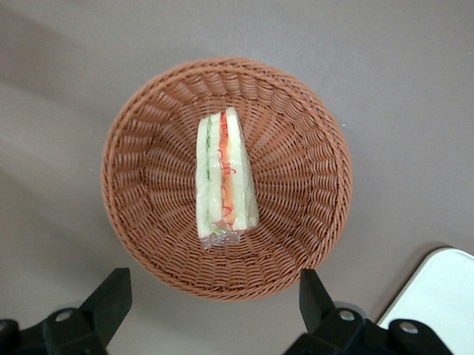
Is the breadth of the round reddish-brown wicker basket located at (311, 140) smaller than 50 centimetres?
Yes.

which is nearer, the cream tray located at (437, 296) or the round reddish-brown wicker basket located at (311, 140)
The round reddish-brown wicker basket.

If you stretched a string from the sandwich located at (225, 178) straight to the cream tray located at (437, 296), how long would it be? Roughly is fine.
36 centimetres.

